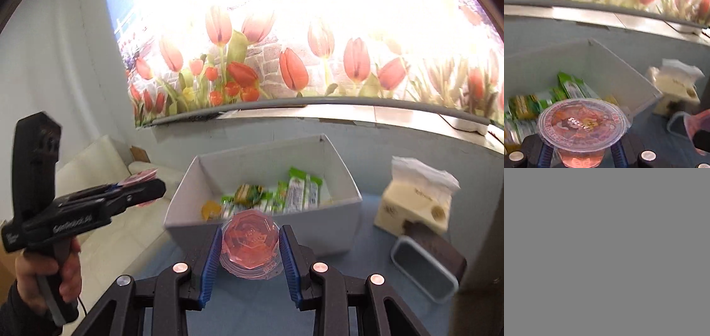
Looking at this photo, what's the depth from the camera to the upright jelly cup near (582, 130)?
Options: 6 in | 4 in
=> 4 in
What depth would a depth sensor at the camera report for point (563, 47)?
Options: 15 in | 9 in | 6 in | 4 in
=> 15 in
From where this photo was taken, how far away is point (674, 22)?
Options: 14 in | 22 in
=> 22 in
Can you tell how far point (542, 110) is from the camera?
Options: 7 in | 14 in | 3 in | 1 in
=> 14 in
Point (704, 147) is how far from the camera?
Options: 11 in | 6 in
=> 6 in
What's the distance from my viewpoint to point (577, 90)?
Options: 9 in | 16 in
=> 16 in
